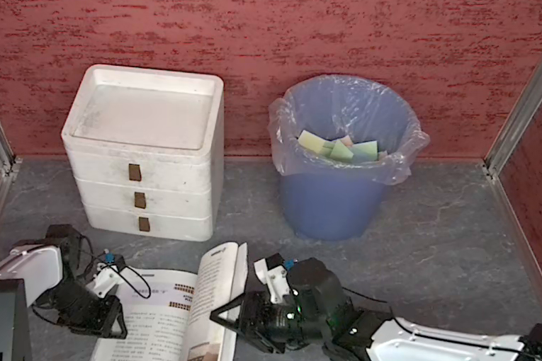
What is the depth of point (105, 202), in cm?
101.3
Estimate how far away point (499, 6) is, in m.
0.97
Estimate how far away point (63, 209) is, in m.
1.14
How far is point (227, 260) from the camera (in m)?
0.89
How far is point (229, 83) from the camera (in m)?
1.10
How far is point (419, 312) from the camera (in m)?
0.99
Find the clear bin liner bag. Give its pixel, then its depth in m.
(322, 107), 1.006 m
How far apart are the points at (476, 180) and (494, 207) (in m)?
0.08
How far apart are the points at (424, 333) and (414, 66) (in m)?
0.67
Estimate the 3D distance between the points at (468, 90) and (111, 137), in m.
0.77
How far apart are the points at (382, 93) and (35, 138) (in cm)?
79.5
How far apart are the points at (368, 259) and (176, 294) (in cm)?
40.6
